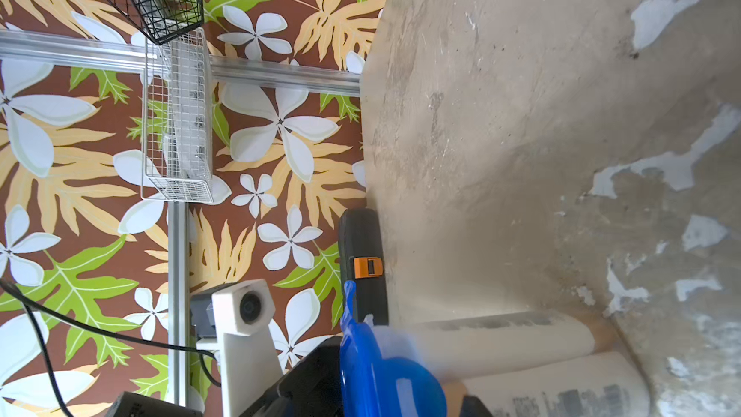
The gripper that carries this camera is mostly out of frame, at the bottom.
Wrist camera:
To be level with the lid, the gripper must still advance 1.5cm.
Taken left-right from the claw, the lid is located 0.6cm right.
